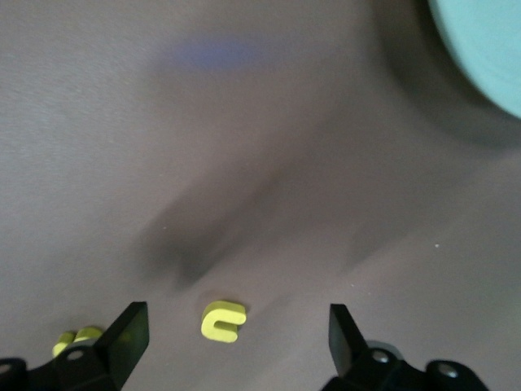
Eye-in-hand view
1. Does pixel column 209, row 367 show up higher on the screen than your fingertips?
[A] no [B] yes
A
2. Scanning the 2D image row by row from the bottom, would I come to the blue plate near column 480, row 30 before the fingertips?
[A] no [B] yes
A
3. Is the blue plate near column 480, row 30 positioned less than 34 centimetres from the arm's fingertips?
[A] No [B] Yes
B
